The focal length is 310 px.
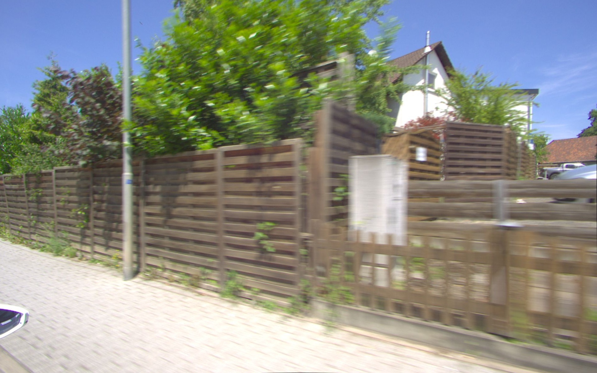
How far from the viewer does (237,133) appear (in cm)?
401

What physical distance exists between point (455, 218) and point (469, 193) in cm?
38

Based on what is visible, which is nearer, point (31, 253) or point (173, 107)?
point (173, 107)

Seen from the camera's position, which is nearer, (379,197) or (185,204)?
(379,197)

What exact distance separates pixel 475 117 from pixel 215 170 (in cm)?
1600

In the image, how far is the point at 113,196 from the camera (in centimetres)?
543

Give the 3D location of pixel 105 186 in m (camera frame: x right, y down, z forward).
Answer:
(-3.57, -0.10, 5.64)

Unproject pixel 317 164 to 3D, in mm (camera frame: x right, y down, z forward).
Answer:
(201, -296, 3351)

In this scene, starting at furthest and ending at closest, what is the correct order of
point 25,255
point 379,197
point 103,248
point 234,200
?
point 25,255
point 103,248
point 234,200
point 379,197

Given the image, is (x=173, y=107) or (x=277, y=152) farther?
(x=173, y=107)

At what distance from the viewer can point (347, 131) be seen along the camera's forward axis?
3.72 meters

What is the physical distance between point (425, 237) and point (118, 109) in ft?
18.1

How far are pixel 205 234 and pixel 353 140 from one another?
2305 mm

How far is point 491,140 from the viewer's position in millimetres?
7154

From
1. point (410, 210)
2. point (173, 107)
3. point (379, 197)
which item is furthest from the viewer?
point (410, 210)

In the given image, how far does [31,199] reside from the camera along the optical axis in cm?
771

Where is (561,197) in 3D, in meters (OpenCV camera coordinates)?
(3.16, 0.06, 3.67)

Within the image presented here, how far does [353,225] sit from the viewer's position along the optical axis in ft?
10.5

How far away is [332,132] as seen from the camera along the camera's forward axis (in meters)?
3.45

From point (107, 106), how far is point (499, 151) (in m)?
8.42

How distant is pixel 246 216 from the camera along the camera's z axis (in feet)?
12.0

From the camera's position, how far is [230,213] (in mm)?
3768

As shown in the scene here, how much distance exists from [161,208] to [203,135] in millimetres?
1269
